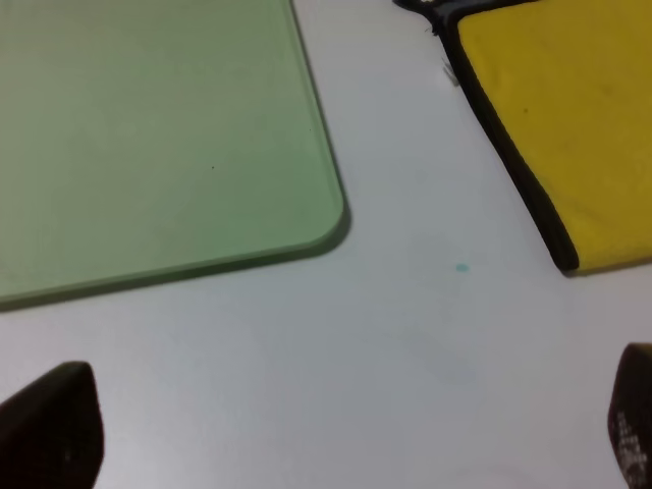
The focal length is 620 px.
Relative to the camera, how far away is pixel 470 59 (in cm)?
50.1

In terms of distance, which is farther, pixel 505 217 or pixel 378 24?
pixel 378 24

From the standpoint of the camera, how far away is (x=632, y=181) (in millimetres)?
429

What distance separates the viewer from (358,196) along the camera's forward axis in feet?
1.425

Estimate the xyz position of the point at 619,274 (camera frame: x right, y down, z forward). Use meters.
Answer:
(0.189, 0.021, 0.401)

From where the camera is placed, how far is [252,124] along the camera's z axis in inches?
18.41

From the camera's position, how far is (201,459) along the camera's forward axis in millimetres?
342

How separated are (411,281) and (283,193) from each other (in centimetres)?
10.9

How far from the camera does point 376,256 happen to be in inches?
16.08

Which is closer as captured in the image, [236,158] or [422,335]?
[422,335]

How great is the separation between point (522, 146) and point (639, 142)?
81 mm

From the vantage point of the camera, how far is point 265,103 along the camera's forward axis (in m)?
0.479

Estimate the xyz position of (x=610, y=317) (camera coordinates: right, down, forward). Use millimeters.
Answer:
(176, 47, 384)

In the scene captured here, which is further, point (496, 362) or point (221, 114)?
point (221, 114)

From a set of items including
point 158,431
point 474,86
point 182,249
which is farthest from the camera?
point 474,86

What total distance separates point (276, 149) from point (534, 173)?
18.5 cm

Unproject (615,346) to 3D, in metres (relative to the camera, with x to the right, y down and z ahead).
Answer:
(0.174, 0.063, 0.374)

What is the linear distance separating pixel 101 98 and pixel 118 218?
11.7 centimetres

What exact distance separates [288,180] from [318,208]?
0.032m

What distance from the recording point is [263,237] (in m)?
0.414

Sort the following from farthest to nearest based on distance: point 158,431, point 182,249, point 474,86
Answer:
point 474,86 > point 182,249 > point 158,431

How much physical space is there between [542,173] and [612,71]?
120mm

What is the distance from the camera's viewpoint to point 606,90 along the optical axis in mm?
478
